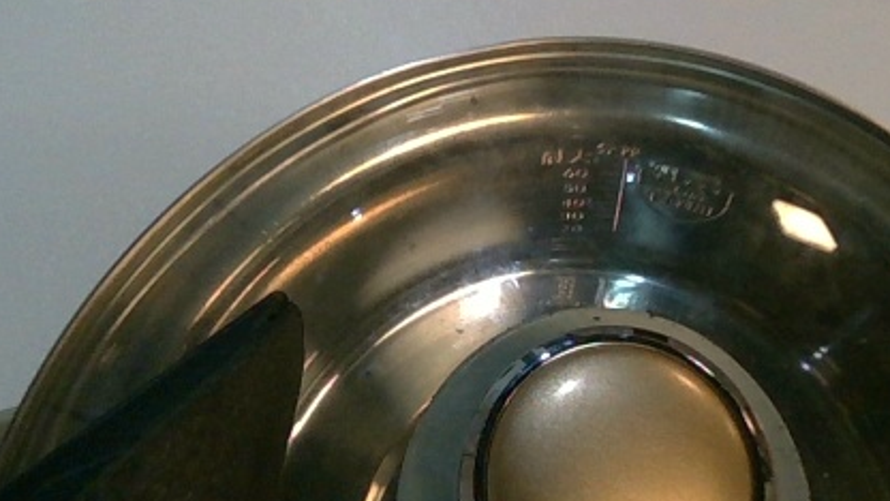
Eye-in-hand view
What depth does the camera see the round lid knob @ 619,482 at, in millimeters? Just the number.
108
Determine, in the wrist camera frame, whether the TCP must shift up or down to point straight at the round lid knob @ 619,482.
down
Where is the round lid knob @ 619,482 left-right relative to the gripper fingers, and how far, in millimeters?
3 left
